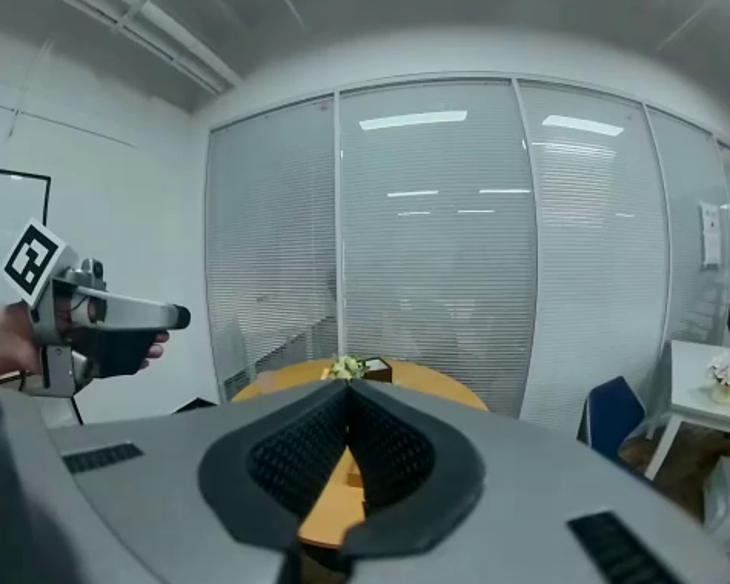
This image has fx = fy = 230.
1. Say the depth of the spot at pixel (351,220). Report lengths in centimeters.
It's roughly 126.6 centimetres from the lens.
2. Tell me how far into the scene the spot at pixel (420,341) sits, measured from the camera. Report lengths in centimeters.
It's 129.6 centimetres away.
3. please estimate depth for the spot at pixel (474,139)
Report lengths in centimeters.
Maybe 105.8 centimetres.
